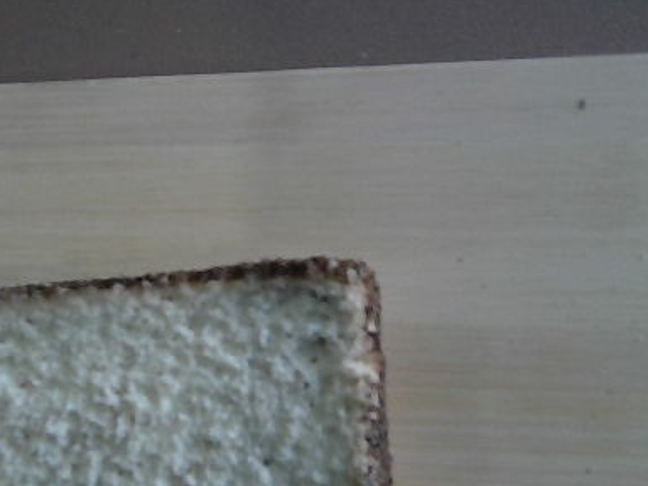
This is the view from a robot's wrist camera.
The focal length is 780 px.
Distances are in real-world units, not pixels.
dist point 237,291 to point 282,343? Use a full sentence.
The actual distance between point 237,291 and point 282,343 is close to 1.5 centimetres.
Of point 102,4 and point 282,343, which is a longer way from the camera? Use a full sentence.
From the camera's viewpoint, the farther of point 102,4 and point 282,343 is point 102,4.
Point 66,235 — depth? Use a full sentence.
Point 66,235 appears at a camera distance of 17.7 centimetres.
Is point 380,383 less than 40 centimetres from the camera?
Yes.
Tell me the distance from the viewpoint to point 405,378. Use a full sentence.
Point 405,378 sits 16.5 centimetres from the camera.
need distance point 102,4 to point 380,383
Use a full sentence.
distance from point 102,4 to point 380,383 is roughly 11.5 centimetres
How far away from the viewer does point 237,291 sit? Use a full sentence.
In camera coordinates, point 237,291 has a depth of 16.6 centimetres.
